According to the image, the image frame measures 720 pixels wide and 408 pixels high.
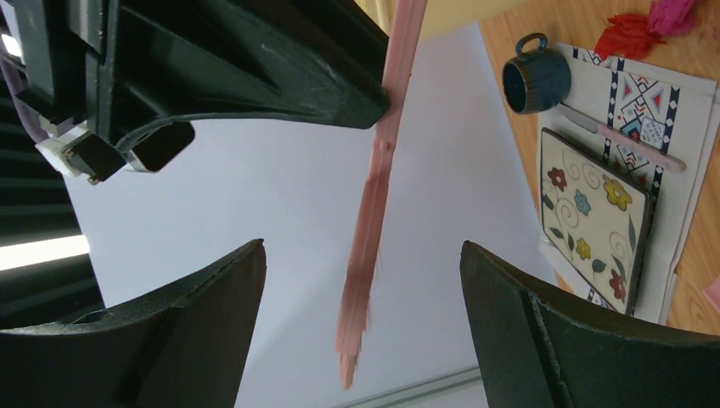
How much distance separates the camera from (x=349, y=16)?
0.403 feet

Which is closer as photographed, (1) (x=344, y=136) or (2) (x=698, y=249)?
(2) (x=698, y=249)

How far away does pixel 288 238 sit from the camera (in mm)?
765

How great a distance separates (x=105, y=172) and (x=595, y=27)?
48.9cm

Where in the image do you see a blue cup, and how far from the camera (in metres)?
(533, 81), 0.473 metres

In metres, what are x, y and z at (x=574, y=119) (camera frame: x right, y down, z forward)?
(0.282, -0.119, 0.495)

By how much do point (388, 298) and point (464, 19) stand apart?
537mm

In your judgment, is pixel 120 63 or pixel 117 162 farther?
pixel 117 162

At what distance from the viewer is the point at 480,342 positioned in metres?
0.123

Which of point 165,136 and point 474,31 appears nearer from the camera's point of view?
point 165,136

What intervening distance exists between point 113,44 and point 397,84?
9.0 cm

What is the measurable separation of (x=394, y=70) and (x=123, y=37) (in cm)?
8.6

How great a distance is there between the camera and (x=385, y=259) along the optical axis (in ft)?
2.505

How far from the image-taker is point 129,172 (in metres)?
0.759

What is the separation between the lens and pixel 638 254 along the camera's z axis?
1.383 feet

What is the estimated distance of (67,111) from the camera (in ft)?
0.459

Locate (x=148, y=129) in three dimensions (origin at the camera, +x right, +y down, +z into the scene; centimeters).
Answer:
(-8.8, -3.1, 14.6)

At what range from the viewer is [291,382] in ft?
2.558
